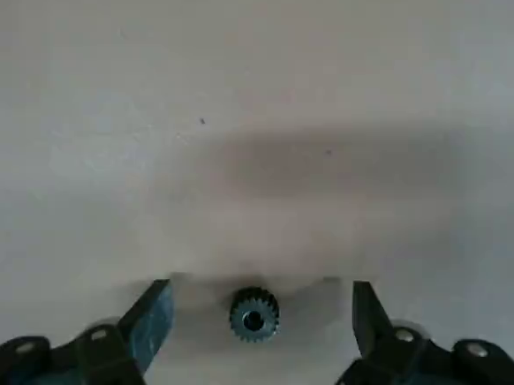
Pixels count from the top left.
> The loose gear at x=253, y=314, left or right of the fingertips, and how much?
It comes to 0.4 cm left.
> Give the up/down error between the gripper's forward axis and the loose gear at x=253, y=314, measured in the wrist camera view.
1.0 cm down in the tool frame.
